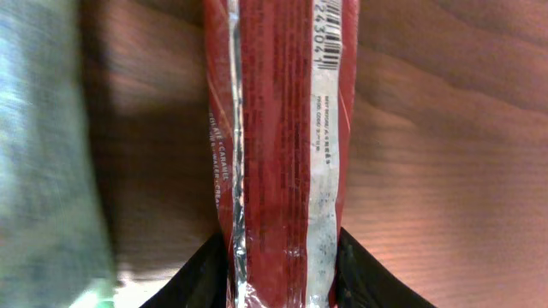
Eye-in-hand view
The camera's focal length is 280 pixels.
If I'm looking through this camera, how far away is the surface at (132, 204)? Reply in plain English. From the viewpoint of this photo, the surface at (132, 204) is 8.5 cm away.
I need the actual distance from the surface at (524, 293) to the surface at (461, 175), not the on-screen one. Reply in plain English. The estimated distance from the surface at (461, 175) to the surface at (524, 293) is 10.8 cm.
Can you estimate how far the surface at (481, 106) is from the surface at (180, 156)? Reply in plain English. The vector from the surface at (180, 156) to the surface at (481, 106) has a length of 13.4 cm.
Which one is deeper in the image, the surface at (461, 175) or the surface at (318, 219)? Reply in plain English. Of the surface at (318, 219) and the surface at (461, 175), the one with the larger depth is the surface at (461, 175).
